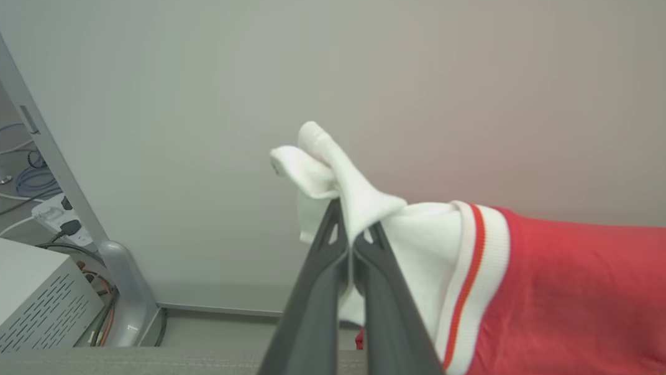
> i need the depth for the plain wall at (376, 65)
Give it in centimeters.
26.1
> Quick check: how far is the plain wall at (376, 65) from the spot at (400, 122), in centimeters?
6.0
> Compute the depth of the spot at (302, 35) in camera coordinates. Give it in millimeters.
250
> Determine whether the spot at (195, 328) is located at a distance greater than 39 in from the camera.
no
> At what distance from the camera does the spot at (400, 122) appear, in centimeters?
29.2
